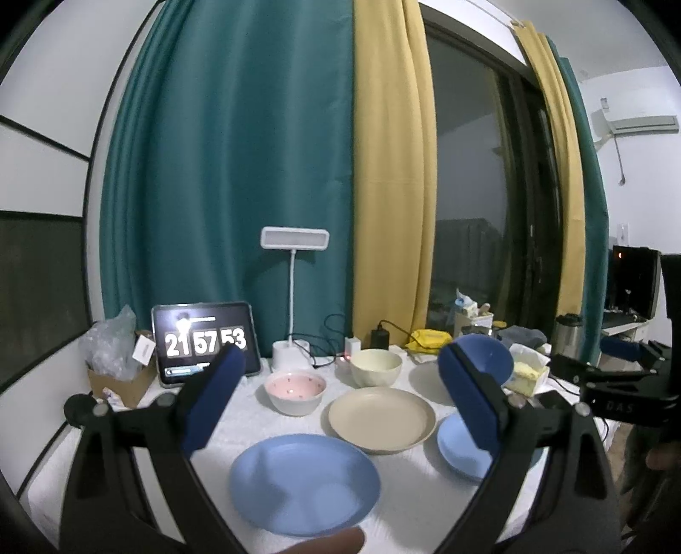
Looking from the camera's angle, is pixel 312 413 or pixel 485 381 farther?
pixel 312 413

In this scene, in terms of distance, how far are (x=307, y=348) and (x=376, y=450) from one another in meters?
0.337

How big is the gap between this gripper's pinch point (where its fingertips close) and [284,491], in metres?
0.280

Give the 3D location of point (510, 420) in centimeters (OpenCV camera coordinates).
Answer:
(5.6, 4.7, 6.1)

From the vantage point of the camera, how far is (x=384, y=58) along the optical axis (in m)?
0.579

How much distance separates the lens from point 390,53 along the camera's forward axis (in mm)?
579

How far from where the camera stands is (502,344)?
1.586 ft

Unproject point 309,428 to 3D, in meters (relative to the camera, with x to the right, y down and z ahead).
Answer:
(-0.051, 0.268, 0.395)

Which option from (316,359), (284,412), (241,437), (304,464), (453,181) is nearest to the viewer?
(304,464)

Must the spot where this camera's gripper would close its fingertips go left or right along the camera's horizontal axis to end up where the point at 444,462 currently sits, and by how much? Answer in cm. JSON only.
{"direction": "right", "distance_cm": 16.1}

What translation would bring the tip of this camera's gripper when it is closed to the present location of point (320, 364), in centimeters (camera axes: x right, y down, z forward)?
(-4.7, 19.9, 51.8)

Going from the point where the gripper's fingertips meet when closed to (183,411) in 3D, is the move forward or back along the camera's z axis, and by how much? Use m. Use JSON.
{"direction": "back", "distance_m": 0.065}

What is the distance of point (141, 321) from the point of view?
0.561 m

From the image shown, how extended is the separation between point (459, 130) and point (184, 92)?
127.5 centimetres

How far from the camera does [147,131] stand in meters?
0.458

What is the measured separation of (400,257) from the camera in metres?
0.670

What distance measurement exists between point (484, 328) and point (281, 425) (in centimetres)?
54.4

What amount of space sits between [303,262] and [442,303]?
747mm

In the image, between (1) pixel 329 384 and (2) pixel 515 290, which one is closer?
(1) pixel 329 384

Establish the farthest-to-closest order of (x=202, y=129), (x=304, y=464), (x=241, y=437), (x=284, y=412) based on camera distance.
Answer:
1. (x=202, y=129)
2. (x=284, y=412)
3. (x=241, y=437)
4. (x=304, y=464)

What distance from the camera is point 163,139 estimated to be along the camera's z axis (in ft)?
1.511

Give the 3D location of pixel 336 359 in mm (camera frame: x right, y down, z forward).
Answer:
(-5, 222, 654)

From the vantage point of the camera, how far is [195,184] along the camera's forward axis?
516mm

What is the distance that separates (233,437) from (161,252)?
0.448 m

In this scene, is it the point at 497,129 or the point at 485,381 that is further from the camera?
the point at 497,129

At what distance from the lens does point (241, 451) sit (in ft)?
1.031

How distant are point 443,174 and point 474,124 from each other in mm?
444
